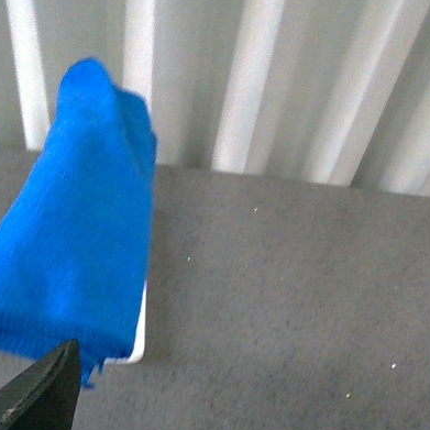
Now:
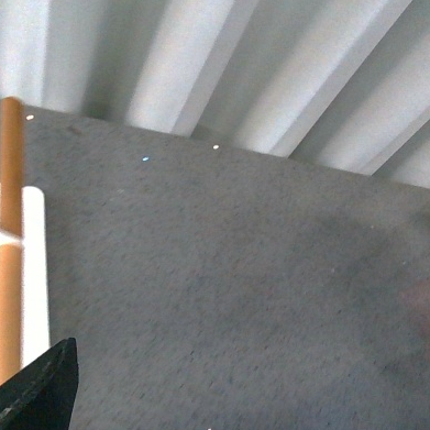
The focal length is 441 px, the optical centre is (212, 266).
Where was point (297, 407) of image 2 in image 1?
[348, 348]
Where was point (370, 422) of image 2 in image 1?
[425, 368]
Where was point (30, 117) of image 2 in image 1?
hidden
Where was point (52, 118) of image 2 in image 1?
[158, 169]
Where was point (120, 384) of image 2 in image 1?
[197, 316]
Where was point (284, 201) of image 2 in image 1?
[342, 213]
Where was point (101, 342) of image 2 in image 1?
[185, 291]
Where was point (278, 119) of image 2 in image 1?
[330, 151]
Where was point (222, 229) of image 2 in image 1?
[285, 230]
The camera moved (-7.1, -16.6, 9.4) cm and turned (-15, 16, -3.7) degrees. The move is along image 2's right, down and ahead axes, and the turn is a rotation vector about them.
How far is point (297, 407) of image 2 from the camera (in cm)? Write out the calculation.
In image 1: (348, 348)
Lens distortion: small
Corrected for the turn = (348, 348) rotated by (15, -16, 3.7) degrees = (218, 234)
Disparity in y = 234 - 407 = -173 px
Pixels from centre = 234 - 266 = -32 px
Depth = (focal length * move down - pixels from centre * move ahead) / disparity = (441 * (-16.6) - (-32) * 9.4) / (-173) = (-7320.6 - (-300.8)) / (-173) = -7019.8 / (-173) = 40.6 cm
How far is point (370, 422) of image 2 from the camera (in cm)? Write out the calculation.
In image 1: (425, 368)
Lens distortion: small
Corrected for the turn = (425, 368) rotated by (15, -16, 3.7) degrees = (282, 255)
Disparity in y = 255 - 422 = -167 px
Pixels from centre = 255 - 266 = -11 px
Depth = (focal length * move down - pixels from centre * move ahead) / disparity = (441 * (-16.6) - (-11) * 9.4) / (-167) = (-7320.6 - (-103.4)) / (-167) = -7217.2 / (-167) = 43.2 cm
